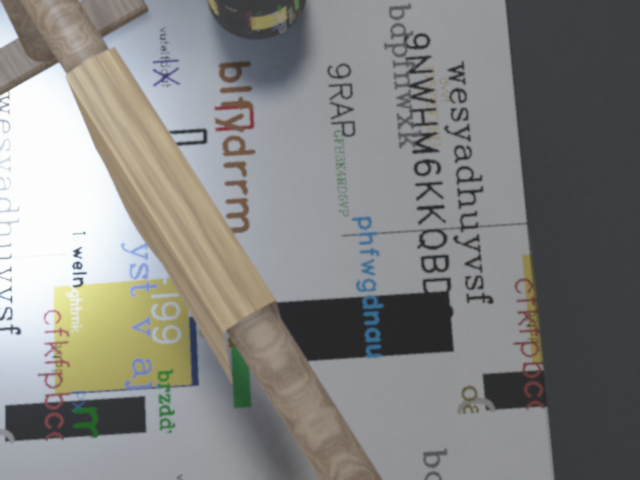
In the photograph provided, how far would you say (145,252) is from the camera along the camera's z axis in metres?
1.30

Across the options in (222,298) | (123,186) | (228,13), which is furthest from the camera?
(228,13)

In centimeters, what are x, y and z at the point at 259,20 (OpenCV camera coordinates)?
(-4.3, -15.6, 130.6)

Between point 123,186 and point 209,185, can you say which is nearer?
point 123,186

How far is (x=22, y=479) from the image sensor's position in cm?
125.6

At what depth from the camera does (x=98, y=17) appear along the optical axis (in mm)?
1340

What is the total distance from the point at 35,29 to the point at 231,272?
381 millimetres

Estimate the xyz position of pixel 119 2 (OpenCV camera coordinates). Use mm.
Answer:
(-147, -174, 1343)

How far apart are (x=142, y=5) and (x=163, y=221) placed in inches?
15.70

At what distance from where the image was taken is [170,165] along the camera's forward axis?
0.99 metres

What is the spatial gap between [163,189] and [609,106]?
1159 millimetres

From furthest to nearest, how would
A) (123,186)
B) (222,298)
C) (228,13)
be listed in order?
(228,13) > (123,186) > (222,298)

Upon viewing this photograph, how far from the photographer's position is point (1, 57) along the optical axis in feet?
4.38

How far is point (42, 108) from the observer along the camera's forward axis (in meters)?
1.33

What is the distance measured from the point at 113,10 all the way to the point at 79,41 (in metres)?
0.33

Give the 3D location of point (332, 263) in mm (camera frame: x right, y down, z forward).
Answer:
(9, 17, 1293)

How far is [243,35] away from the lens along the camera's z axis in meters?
1.33

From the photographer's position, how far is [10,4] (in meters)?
1.24

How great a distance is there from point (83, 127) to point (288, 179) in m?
0.15

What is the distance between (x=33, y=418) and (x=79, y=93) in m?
0.34

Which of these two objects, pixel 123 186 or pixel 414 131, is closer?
pixel 123 186

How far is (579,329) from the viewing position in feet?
6.52

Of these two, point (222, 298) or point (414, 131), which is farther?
point (414, 131)
